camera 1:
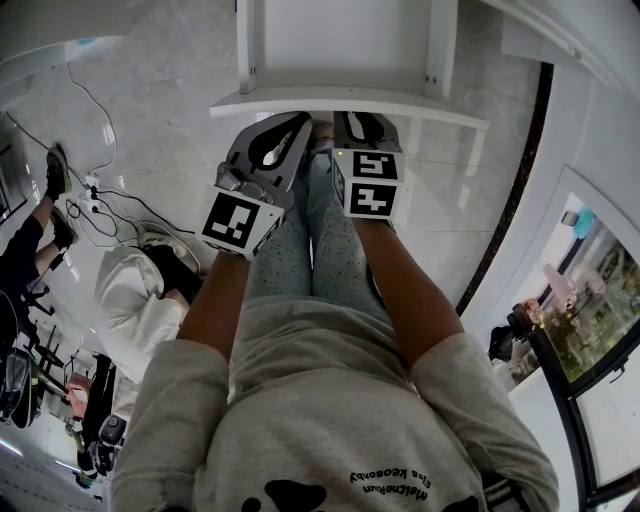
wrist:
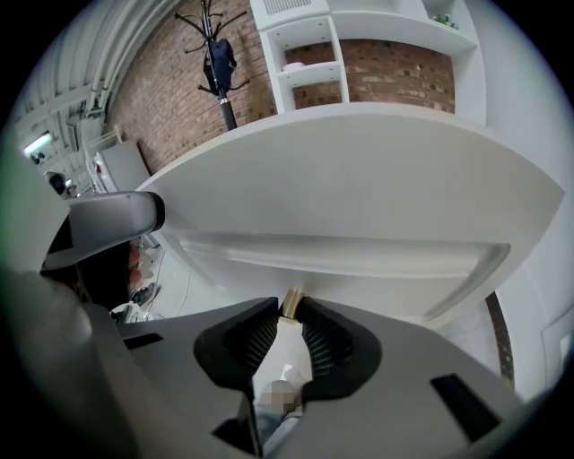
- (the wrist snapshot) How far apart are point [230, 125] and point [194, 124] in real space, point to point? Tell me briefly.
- About 29.4 in apart.
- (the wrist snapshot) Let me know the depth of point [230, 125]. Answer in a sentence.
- It's 21.5 in away.
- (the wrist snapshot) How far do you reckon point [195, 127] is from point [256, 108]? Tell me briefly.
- Just about 24.4 in.
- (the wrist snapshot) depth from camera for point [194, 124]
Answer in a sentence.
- It's 33.8 in away.
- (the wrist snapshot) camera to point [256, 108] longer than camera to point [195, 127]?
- no
